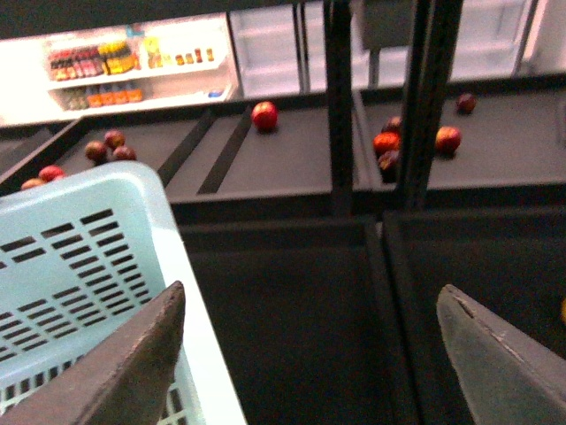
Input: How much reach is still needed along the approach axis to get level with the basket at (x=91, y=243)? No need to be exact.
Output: about 166mm
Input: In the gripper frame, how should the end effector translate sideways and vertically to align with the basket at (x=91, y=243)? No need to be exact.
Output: 169mm left; 96mm down
